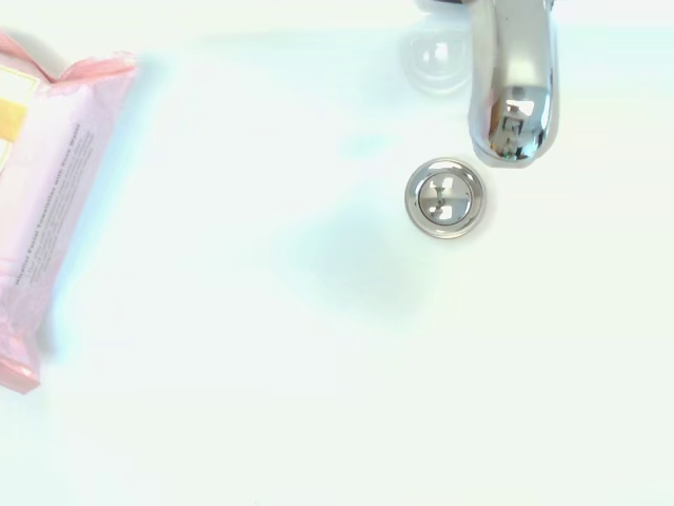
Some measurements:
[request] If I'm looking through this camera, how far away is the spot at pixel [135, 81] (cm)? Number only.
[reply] 44.9
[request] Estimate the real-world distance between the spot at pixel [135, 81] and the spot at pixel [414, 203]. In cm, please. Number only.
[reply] 21.5
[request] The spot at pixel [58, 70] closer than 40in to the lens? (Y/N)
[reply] Y.
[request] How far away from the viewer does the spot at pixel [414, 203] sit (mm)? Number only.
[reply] 438
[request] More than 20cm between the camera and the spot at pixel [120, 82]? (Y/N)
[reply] Y.
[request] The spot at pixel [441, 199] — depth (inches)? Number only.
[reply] 17.1
